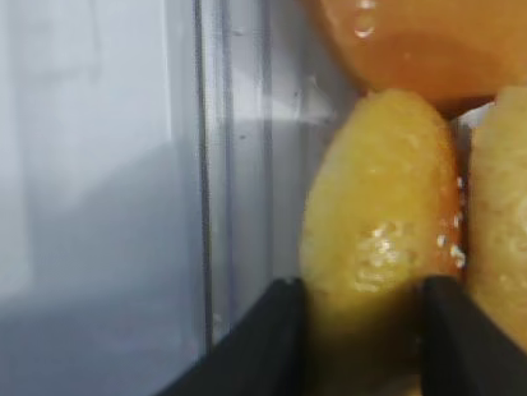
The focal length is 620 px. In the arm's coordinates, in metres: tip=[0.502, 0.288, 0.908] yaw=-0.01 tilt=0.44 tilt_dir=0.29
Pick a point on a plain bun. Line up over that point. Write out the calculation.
Plain bun: at (451, 1)
Where the gripper would land: (362, 346)
Error right in the image ≈ 0.046 m
Error up in the image ≈ 0.066 m
Image right, in the arm's axes = (cos(yaw), sin(yaw)) = (cos(-0.01), sin(-0.01)) = (1.000, -0.010)
Image up, in the arm's axes = (-sin(yaw), cos(yaw)) = (0.010, 1.000)
Move = error right * image right + error up * image up = 0.046 * (1.000, -0.010) + 0.066 * (0.010, 1.000) = (0.047, 0.066) m
New position = tip + move = (0.502, 0.288) + (0.047, 0.066) = (0.549, 0.354) m
Distance to move = sqrt(0.047^2 + 0.066^2) = 0.081 m
Lined up to begin with (within 0.02 m)? 0.081 >= 0.02, so no
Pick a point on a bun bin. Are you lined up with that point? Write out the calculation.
Bun bin: at (208, 180)
Where the gripper would land: (362, 346)
Error right in the image ≈ -0.013 m
Error up in the image ≈ 0.019 m
Image right, in the arm's axes = (cos(yaw), sin(yaw)) = (cos(-0.01), sin(-0.01)) = (1.000, -0.010)
Image up, in the arm's axes = (-sin(yaw), cos(yaw)) = (0.010, 1.000)
Move = error right * image right + error up * image up = -0.013 * (1.000, -0.010) + 0.019 * (0.010, 1.000) = (-0.013, 0.019) m
New position = tip + move = (0.502, 0.288) + (-0.013, 0.019) = (0.489, 0.307) m
Distance to move = sqrt((-0.013)^2 + 0.019^2) = 0.023 m
Lined up (within 0.02 m)? 0.023 >= 0.02, so no
